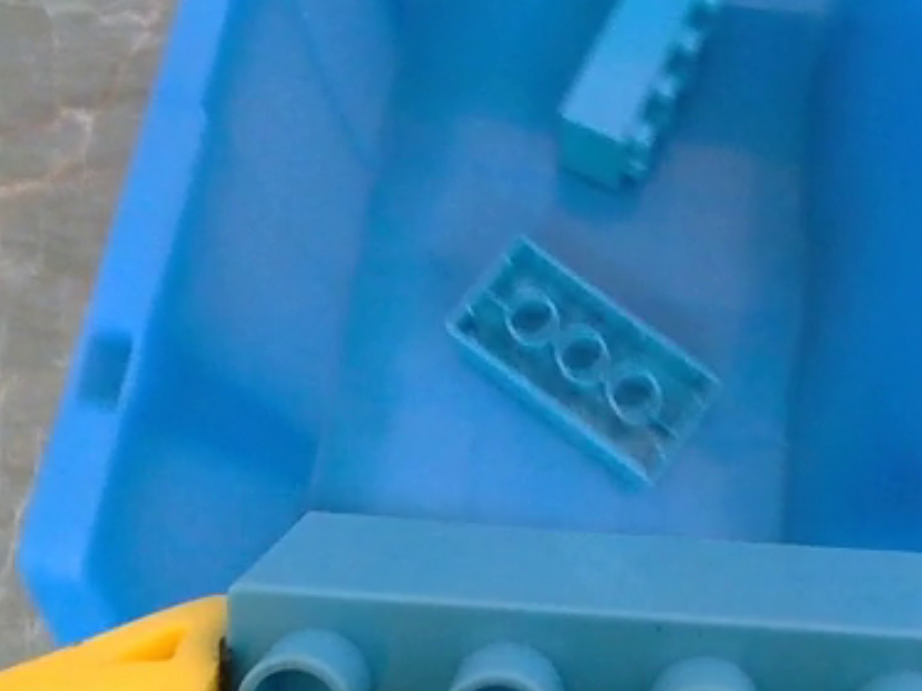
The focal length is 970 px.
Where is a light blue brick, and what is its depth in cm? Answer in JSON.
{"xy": [587, 364], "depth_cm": 24.7}
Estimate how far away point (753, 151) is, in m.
0.29
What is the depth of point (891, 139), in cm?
21.1
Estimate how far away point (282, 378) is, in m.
0.22
